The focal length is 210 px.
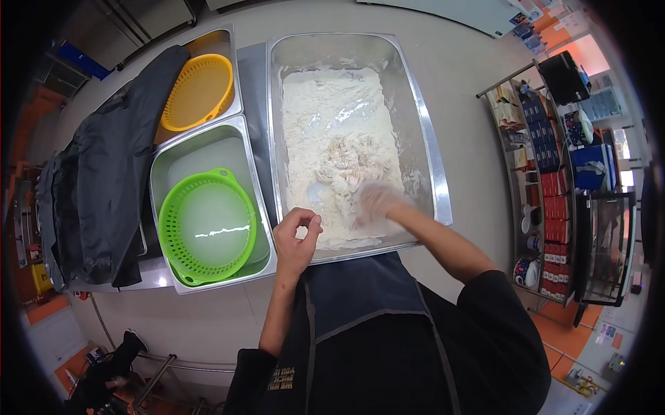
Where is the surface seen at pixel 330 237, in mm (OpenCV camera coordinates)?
(-4, 53, 498)

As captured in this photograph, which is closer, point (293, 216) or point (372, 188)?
point (293, 216)

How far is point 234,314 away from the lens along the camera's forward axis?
4.408 feet

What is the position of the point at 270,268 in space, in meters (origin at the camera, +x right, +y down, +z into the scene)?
(-0.116, 0.100, 0.381)

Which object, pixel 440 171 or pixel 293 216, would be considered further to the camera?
pixel 440 171

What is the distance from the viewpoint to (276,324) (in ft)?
1.134

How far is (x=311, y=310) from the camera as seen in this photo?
29.5cm

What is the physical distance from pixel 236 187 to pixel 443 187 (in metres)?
0.554

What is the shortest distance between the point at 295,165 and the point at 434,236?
1.158 ft

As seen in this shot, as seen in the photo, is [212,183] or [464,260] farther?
[212,183]

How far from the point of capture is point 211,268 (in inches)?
16.51

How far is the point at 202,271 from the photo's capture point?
15.37 inches

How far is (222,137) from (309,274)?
0.345 metres

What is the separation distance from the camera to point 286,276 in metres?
0.333

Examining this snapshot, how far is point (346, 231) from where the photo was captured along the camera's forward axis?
498 mm

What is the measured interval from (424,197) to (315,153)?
11.18 inches

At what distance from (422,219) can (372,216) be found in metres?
0.099

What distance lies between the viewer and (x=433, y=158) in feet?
1.861

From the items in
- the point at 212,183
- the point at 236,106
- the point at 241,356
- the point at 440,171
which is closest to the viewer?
the point at 241,356

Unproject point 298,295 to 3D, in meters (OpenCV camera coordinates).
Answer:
(-0.058, 0.137, 0.342)

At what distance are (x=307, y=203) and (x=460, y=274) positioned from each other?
1.233 ft

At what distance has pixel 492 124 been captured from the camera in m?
1.487

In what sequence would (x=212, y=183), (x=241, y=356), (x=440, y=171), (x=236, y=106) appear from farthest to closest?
(x=440, y=171), (x=212, y=183), (x=236, y=106), (x=241, y=356)
